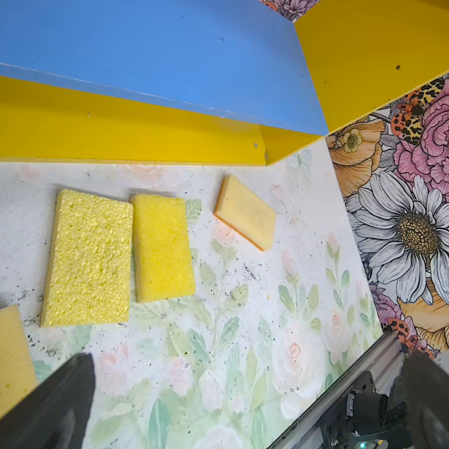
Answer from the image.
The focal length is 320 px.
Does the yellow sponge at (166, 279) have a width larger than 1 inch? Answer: Yes.
